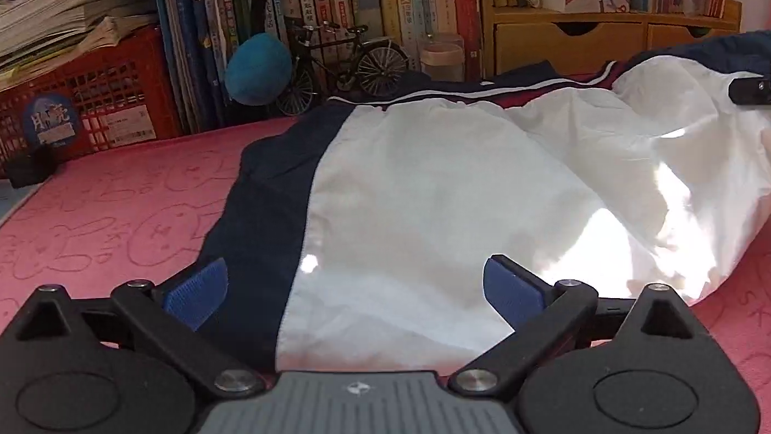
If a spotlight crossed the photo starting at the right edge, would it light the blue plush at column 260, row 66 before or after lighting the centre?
after

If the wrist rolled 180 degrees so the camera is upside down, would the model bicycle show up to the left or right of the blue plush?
left

